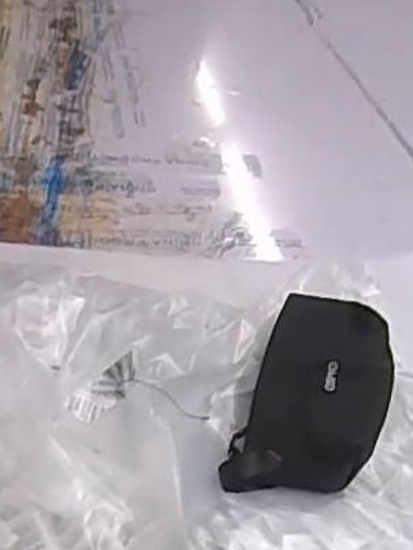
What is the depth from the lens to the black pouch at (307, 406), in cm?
58.3
